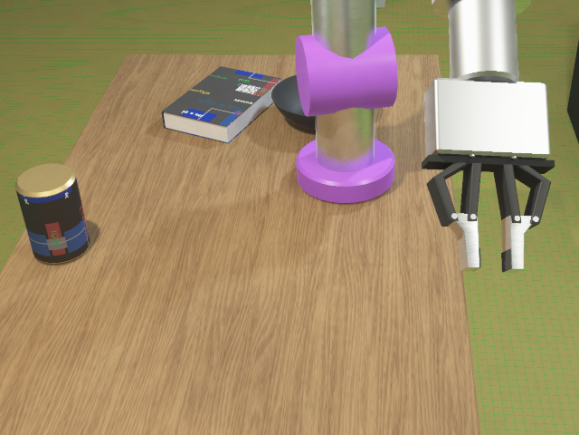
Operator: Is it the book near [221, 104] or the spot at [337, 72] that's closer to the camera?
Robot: Pretty sure it's the spot at [337, 72].
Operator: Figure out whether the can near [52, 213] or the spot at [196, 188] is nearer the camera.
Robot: It's the can near [52, 213].
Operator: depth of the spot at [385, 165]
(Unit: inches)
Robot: Estimated at 46.7 inches.
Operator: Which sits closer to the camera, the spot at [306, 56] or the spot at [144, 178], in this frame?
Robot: Going with the spot at [306, 56].
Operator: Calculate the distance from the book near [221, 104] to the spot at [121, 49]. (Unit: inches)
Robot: approx 82.0 inches
